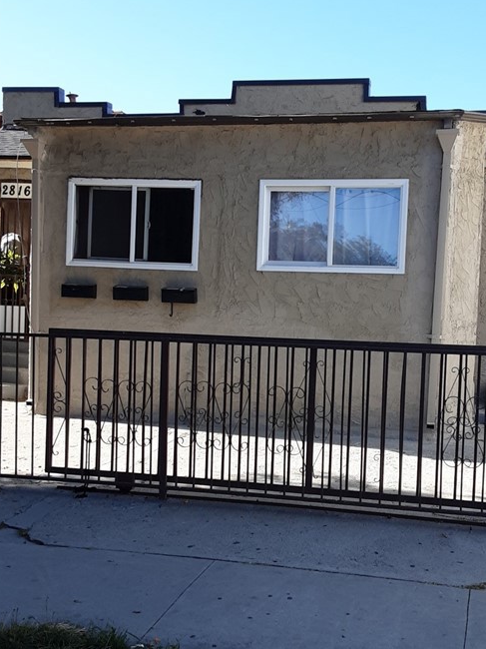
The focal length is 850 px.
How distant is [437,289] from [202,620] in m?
6.86

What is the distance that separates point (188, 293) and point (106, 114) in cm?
498

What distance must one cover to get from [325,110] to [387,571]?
895cm

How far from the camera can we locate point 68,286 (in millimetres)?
11662

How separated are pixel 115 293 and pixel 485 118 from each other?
5312 mm

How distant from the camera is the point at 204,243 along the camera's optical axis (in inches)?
447

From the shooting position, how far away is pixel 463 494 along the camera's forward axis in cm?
693

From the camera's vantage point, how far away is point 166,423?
661cm

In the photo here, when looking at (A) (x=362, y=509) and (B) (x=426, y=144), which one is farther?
(B) (x=426, y=144)

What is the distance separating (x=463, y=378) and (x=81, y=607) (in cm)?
393

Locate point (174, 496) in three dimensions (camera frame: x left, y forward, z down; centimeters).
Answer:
(56, 694, 141)

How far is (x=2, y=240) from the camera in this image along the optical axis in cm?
1453

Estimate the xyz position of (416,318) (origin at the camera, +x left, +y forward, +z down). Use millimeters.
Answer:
(-2188, 10616, -83)

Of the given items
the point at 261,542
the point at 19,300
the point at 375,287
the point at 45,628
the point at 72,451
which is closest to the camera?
the point at 45,628

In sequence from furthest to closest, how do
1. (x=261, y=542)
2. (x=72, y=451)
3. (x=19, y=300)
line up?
(x=19, y=300), (x=72, y=451), (x=261, y=542)

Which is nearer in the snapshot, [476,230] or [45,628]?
[45,628]

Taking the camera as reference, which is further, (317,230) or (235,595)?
(317,230)

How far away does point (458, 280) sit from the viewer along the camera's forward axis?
1068 cm

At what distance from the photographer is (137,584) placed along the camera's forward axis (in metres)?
5.00

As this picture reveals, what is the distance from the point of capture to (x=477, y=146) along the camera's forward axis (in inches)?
426

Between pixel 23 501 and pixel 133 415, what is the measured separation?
3.60ft

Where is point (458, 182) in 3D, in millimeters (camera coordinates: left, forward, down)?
(-2701, 10579, -1782)

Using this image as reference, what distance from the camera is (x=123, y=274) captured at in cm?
1165
